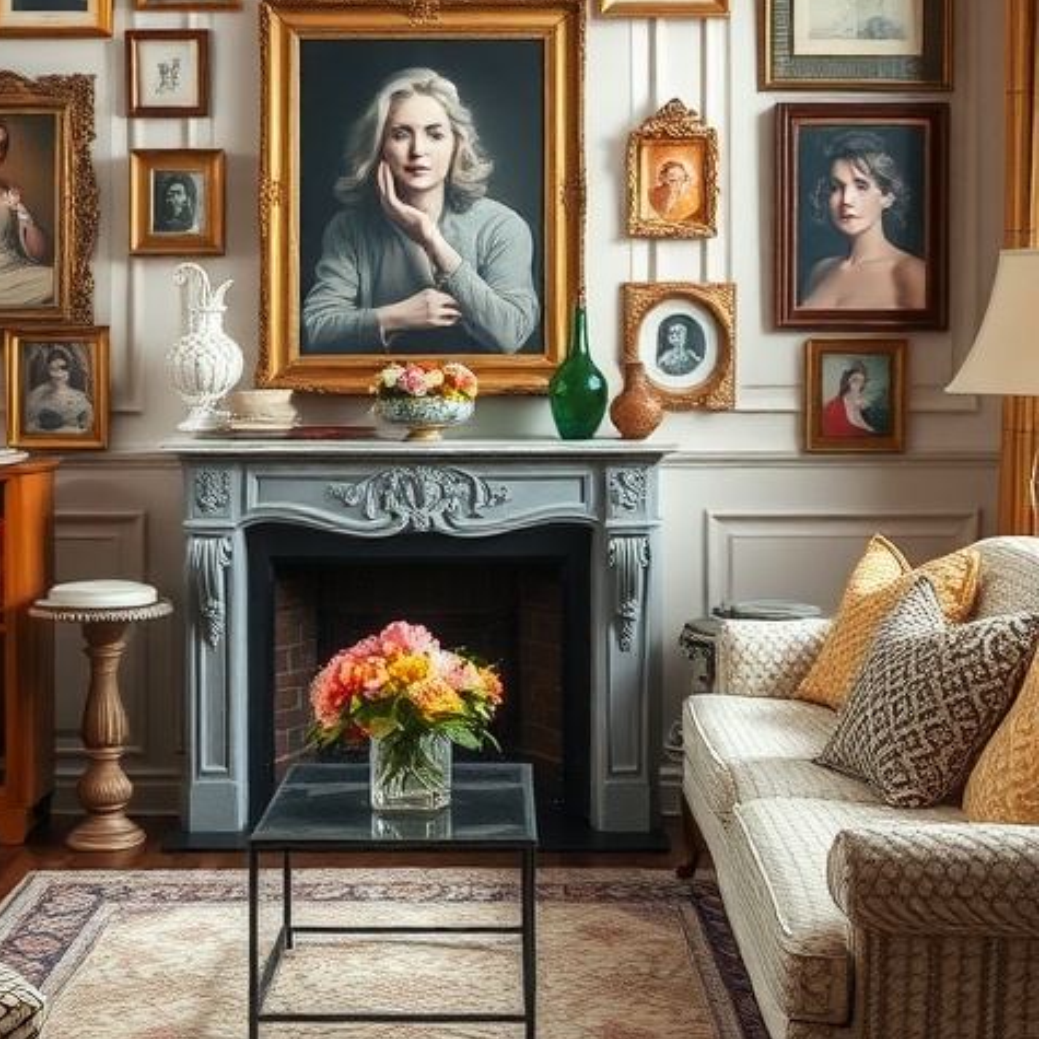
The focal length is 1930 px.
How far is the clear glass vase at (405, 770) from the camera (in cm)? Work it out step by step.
Edge pixels: (369, 775), (452, 775)
Real size ~ 17.3 cm
Apparent size = 452 - 369 = 83 px
Distance = focal length * real size / apparent size = 1930 * 17.3 / 83 = 402.3 cm
